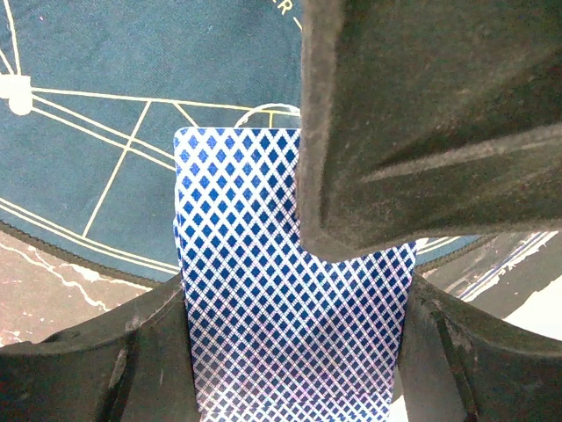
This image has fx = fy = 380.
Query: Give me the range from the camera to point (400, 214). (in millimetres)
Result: 73 millimeters.
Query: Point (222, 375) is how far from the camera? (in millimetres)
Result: 111 millimeters.
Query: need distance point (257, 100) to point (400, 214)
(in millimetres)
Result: 184 millimeters.
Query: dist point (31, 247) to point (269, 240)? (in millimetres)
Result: 251 millimeters.
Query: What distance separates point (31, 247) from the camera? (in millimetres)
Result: 280 millimeters.
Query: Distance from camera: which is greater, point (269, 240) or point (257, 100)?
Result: Point (257, 100).
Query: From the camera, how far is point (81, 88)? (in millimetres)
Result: 230 millimeters.
